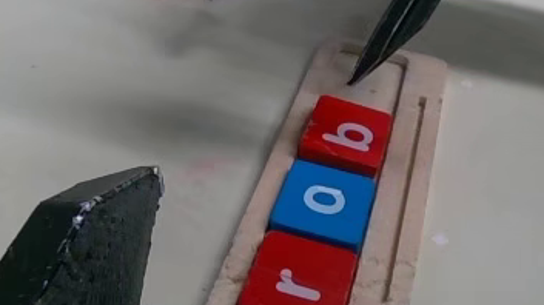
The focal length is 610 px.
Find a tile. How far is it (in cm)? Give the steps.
Location: (301, 278)
Endpoints: (248, 274), (346, 301)
Size in the image = √((346 - 248)² + (301 - 274)²) = 102 px
True size ≈ 3.1 cm
Distance from the camera = focal length × true size / size in the image = 610 × 3.1 / 102 = 18.5 cm
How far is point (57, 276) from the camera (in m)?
0.066
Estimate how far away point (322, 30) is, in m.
0.304
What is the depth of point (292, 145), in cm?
23.7
